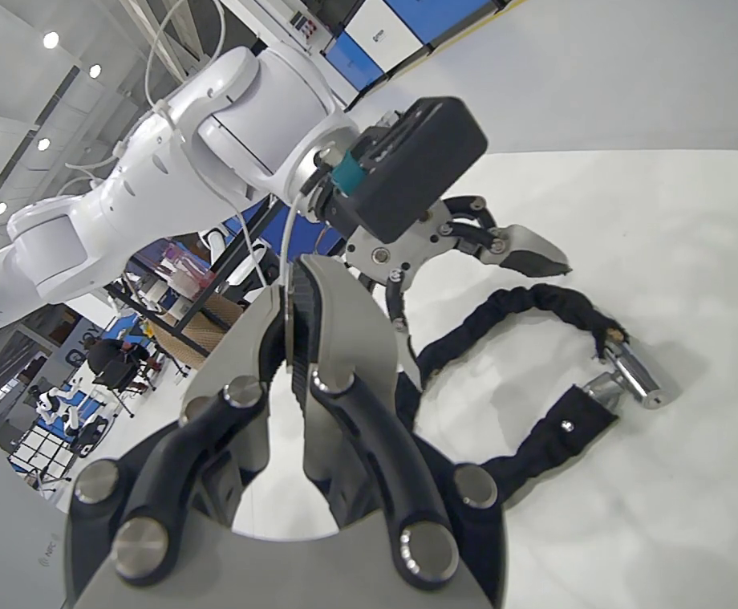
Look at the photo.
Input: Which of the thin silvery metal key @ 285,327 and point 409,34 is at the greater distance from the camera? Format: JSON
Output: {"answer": "point 409,34"}
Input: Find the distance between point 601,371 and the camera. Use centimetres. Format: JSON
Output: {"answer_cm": 31.7}
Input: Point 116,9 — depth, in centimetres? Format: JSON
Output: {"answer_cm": 450.5}
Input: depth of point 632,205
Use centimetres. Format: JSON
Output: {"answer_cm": 39.0}
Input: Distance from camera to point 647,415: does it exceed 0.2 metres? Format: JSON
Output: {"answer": true}
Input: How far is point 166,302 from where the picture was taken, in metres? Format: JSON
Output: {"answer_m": 1.228}
